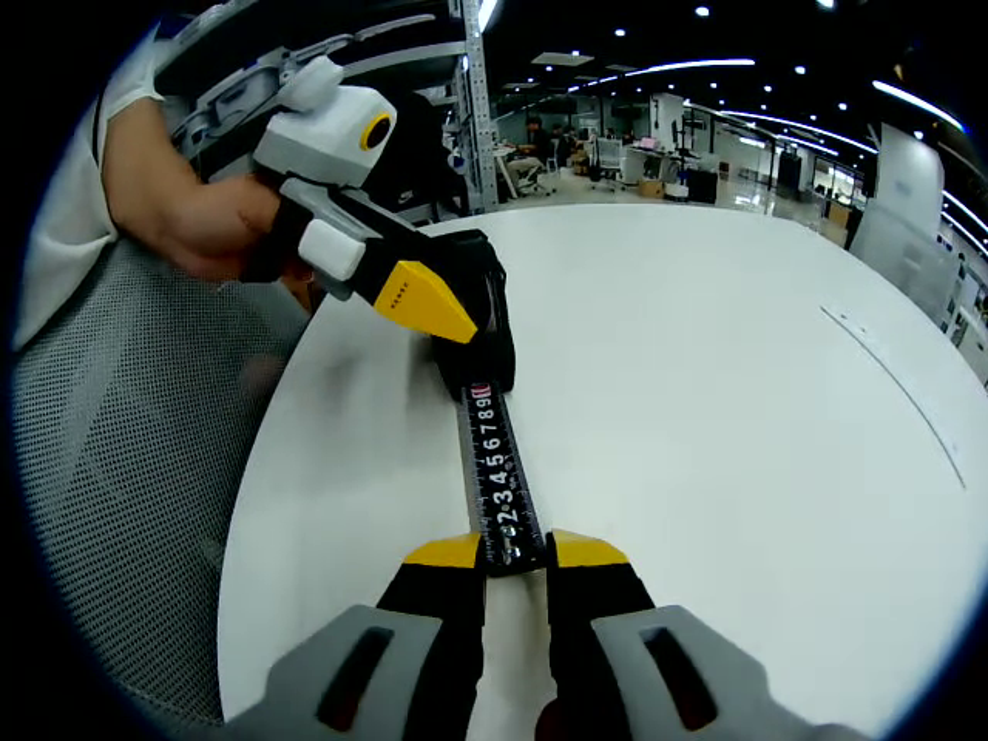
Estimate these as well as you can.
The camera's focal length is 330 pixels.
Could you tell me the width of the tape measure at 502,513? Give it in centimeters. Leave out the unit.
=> 2.4
